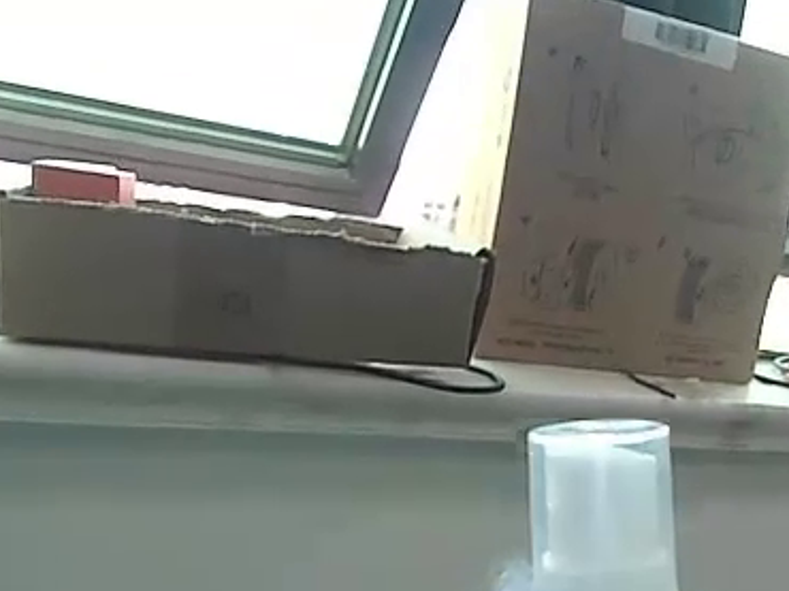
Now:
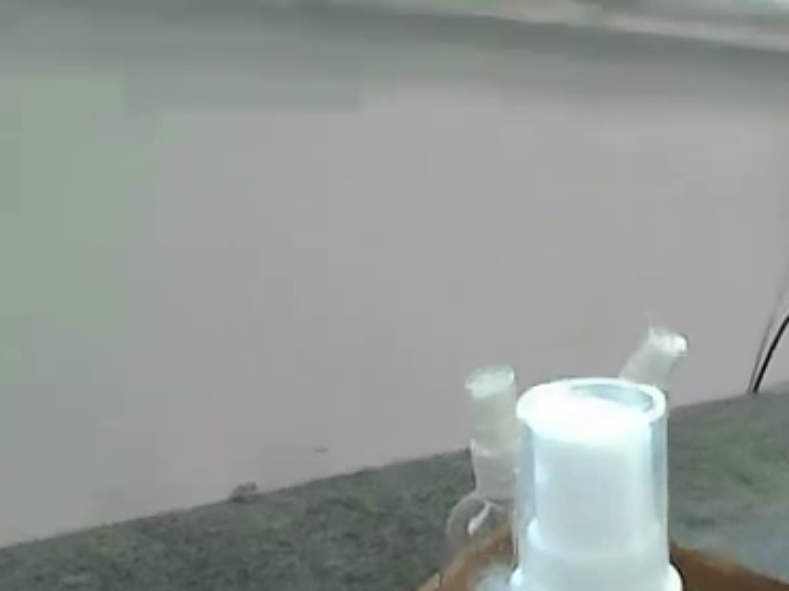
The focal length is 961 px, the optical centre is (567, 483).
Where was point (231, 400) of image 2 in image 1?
out of view
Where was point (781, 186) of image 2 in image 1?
out of view
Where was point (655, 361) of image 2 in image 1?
out of view
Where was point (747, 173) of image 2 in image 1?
out of view
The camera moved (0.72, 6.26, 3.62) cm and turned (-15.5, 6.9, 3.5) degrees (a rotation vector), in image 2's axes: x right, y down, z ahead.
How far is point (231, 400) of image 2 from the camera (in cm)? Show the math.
In image 1: out of view, so can't triangulate
Depth ≈ 48.2 cm
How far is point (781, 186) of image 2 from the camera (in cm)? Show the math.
In image 1: out of view, so can't triangulate
Depth ≈ 65.1 cm
